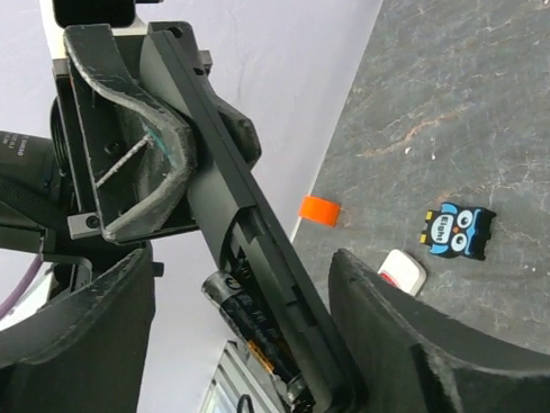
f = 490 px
Prompt: Let me know the depth of point [391, 261]. Measure in inches.
Response: 21.6

Prompt: depth of point [531, 217]
Measure in inches.
Response: 17.2

Prompt: I want to know how far point [124, 323] is from the camera. Measure in inches.
Response: 4.5

Prompt: Camera distance of point [122, 132], in inches?
Response: 8.4

